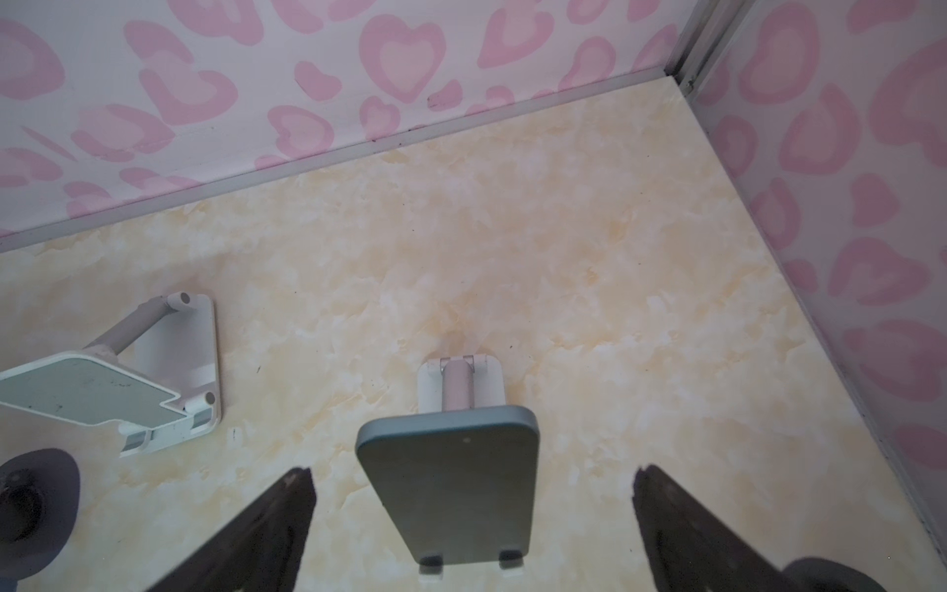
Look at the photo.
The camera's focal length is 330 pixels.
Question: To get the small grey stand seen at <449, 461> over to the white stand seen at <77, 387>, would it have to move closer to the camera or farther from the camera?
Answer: farther

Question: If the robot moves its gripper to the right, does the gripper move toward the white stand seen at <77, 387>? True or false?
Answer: false

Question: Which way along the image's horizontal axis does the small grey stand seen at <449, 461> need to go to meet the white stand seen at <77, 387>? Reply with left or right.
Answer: left

